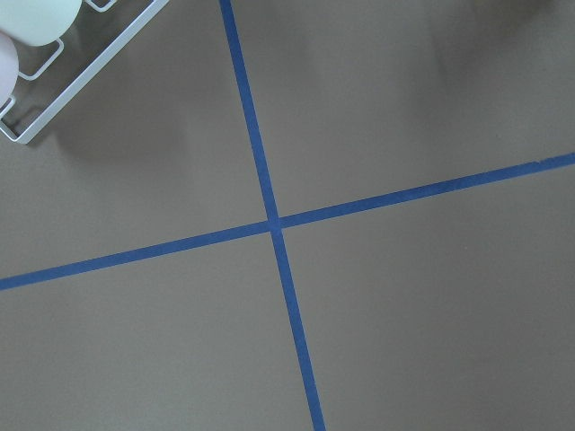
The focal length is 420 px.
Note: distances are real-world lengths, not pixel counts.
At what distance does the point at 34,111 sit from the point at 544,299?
476 millimetres

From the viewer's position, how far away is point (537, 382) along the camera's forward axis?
0.358 meters

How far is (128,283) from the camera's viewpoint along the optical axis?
0.370 metres

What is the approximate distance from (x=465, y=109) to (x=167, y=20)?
0.894 feet

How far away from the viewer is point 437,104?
361mm

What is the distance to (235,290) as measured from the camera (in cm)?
36.7

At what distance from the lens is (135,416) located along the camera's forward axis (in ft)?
1.215

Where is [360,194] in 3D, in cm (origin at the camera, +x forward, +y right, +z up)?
(36.3, 6.3, 2.1)

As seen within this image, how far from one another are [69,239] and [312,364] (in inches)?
9.50

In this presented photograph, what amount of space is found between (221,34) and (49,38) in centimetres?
13.8

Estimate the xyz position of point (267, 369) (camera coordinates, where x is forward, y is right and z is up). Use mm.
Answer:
(366, -18, -133)

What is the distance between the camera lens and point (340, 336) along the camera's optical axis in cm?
36.4

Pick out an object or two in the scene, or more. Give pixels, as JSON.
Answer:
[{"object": "white wire rack", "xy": [64, 81]}]

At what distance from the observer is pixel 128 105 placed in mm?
370

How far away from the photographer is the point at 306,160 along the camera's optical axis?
365 millimetres
